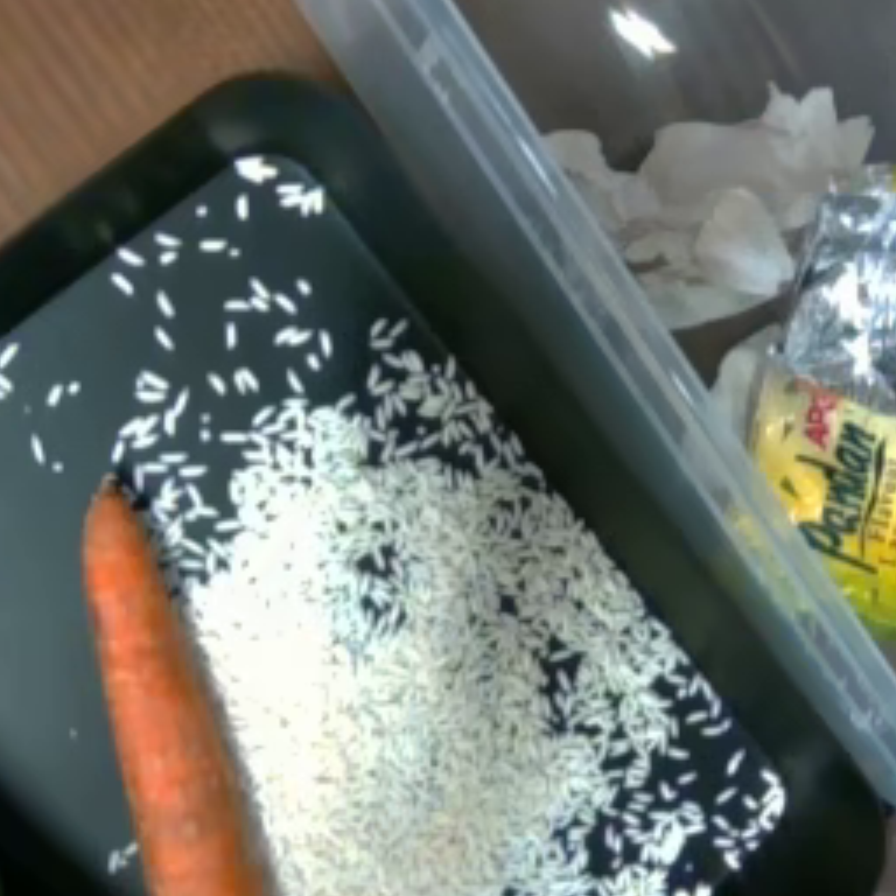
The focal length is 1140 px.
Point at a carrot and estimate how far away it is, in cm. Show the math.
Pixel: (176, 764)
Edge pixels: (117, 755), (219, 734)
Apparent span = √((219 − 117)² + (755 − 734)²) = 104 px
Physical span ≈ 2.4 cm
Depth = focal length × physical span / apparent span = 1140 × 2.4 / 104 = 26.3 cm
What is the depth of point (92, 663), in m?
0.287
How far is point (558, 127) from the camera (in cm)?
31.5
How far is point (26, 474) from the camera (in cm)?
27.9
